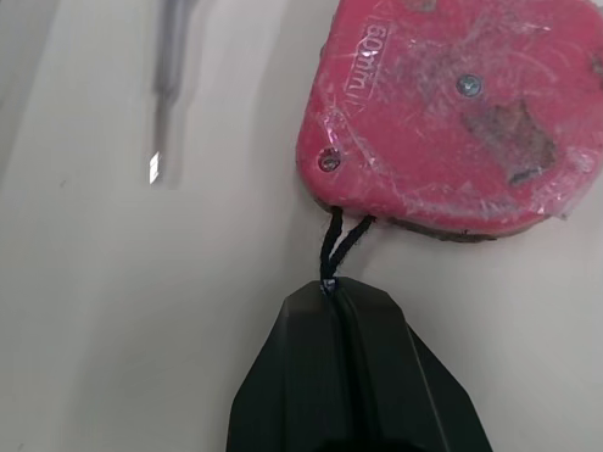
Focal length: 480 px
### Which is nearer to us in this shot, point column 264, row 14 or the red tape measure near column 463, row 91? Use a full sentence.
Out of point column 264, row 14 and the red tape measure near column 463, row 91, closest to the camera is the red tape measure near column 463, row 91.

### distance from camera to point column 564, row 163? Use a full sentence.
The distance from the camera to point column 564, row 163 is 9 centimeters.

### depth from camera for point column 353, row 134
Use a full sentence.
Point column 353, row 134 appears at a camera distance of 9 centimeters.

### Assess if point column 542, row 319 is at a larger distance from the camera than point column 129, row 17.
No

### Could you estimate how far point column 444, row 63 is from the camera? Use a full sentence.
Point column 444, row 63 sits 10 centimeters from the camera.

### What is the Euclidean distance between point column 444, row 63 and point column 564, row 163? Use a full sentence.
A straight line from point column 444, row 63 to point column 564, row 163 would be 3 centimeters long.

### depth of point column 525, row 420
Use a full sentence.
The distance between the lens and point column 525, row 420 is 10 centimeters.

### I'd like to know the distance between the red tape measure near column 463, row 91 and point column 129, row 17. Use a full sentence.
From the red tape measure near column 463, row 91 to point column 129, row 17 it is 9 centimeters.

